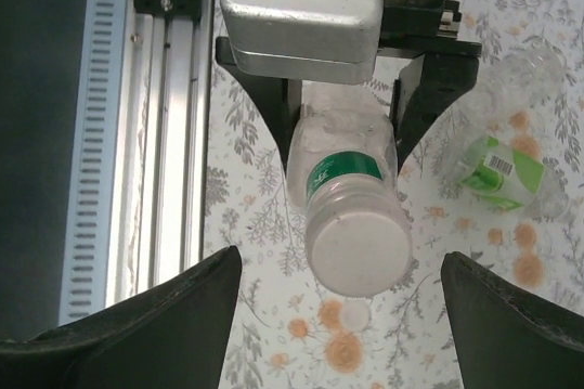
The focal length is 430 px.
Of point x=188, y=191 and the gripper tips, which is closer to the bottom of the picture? The gripper tips are nearer the bottom of the picture than point x=188, y=191.
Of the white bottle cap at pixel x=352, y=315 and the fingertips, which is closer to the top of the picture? The fingertips are nearer the top of the picture than the white bottle cap at pixel x=352, y=315.
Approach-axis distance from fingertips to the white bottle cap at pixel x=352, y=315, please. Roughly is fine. About 12 centimetres, forward only.
